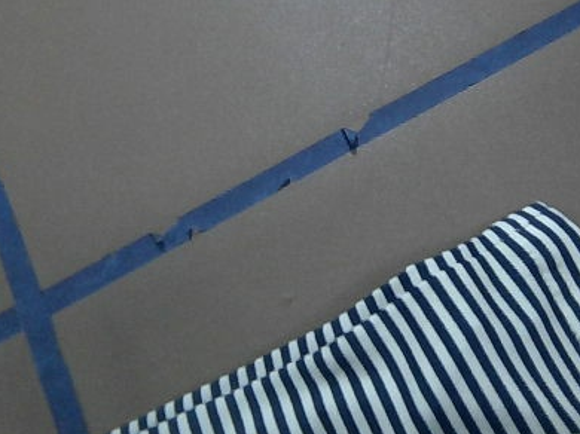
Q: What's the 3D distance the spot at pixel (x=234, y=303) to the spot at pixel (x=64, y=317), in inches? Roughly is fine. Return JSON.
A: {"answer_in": 2}
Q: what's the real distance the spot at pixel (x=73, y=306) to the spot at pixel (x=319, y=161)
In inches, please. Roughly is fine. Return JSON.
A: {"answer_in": 4}
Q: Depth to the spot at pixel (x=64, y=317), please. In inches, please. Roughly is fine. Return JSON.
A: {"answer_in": 10}
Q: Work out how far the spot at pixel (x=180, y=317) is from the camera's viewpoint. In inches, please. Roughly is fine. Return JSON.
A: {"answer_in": 9}
